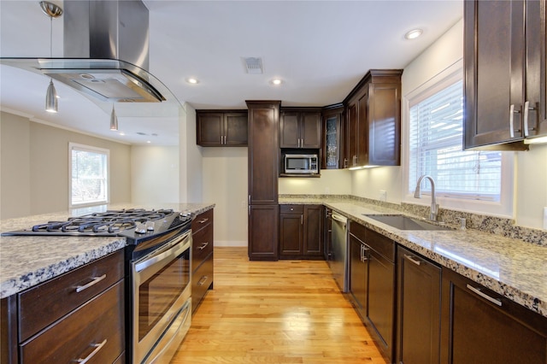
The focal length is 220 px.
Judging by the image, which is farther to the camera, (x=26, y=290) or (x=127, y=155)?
(x=127, y=155)

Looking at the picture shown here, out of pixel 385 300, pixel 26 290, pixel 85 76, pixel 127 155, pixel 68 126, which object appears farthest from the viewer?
pixel 127 155

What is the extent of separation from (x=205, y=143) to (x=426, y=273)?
3.63 m

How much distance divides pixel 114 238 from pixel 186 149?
2.69m

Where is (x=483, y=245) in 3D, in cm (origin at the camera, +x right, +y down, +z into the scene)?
(112, 34, 116)

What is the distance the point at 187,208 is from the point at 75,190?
17.0 ft

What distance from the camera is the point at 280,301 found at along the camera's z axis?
93.4 inches

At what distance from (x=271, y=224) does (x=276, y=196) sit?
18.0 inches

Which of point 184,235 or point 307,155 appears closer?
point 184,235

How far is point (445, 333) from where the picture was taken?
1.01m

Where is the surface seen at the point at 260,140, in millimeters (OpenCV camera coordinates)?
(-214, -671, 3525)

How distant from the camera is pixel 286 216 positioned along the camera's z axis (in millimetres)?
3592

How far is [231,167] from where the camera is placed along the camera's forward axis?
429 cm

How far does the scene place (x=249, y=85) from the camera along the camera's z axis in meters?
2.85

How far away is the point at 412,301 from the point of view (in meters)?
1.27

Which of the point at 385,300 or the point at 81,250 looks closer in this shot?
the point at 81,250

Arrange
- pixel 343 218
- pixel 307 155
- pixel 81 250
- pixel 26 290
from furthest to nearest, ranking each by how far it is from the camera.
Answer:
pixel 307 155
pixel 343 218
pixel 81 250
pixel 26 290

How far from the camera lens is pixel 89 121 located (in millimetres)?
4562

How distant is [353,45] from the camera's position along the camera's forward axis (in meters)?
2.01

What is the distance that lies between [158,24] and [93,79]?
0.76m

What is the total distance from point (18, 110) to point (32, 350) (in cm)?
525

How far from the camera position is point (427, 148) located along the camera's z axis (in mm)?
2070

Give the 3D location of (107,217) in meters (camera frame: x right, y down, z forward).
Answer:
(-1.18, 0.25, 1.54)
